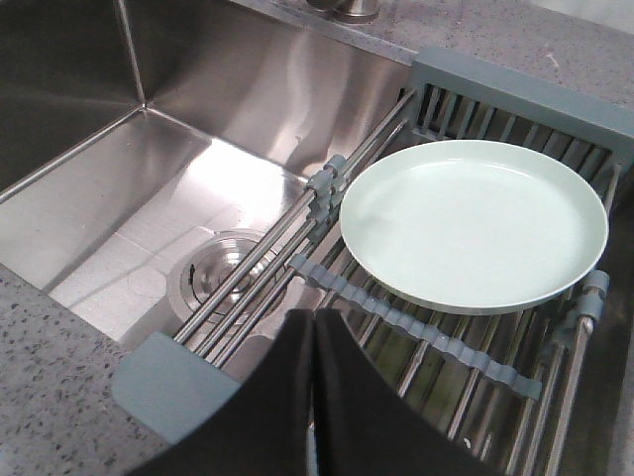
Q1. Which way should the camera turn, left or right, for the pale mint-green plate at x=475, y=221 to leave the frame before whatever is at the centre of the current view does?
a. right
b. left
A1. b

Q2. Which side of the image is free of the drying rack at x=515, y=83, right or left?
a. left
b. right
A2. a

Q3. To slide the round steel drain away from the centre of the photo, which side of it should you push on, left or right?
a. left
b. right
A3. b

